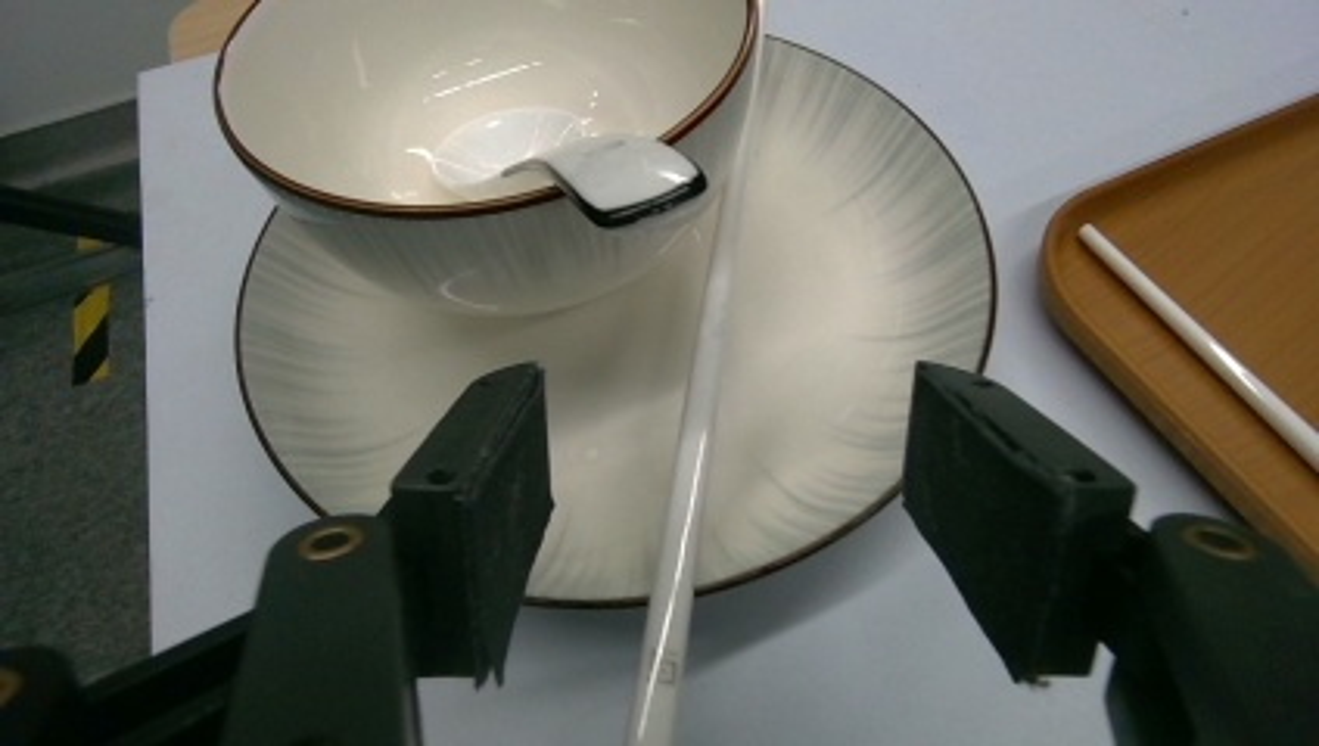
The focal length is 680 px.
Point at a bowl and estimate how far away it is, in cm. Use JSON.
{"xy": [390, 97], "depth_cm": 17.2}
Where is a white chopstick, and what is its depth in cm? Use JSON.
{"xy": [1258, 396], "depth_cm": 15.9}
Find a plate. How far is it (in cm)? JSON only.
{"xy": [863, 278], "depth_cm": 18.0}
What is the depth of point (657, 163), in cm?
9.5
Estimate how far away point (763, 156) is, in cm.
20.4
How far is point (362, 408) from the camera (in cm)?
16.4
